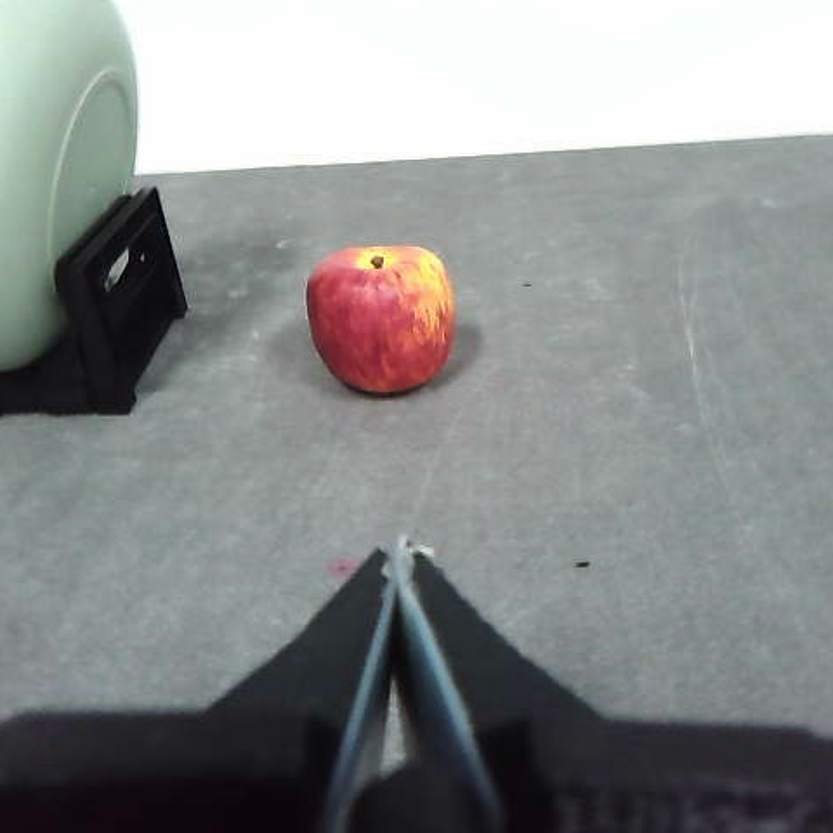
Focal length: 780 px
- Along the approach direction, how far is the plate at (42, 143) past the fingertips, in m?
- Approximately 0.237 m.
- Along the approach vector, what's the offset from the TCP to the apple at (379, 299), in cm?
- Approximately 24.8 cm.
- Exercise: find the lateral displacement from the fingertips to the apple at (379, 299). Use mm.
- 13 mm left.
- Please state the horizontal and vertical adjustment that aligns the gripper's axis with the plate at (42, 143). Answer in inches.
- 5.9 in left, then 2.3 in up.
